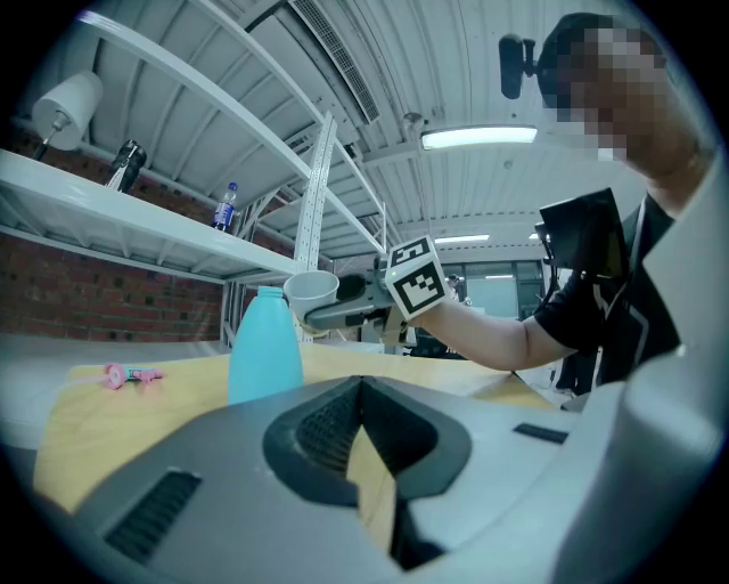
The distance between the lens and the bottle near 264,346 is 14 centimetres.
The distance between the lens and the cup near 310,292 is 27 centimetres.
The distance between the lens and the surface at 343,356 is 45 centimetres.
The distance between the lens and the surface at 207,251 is 32 centimetres.
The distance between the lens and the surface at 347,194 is 132 centimetres.
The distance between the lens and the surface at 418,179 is 229 centimetres.
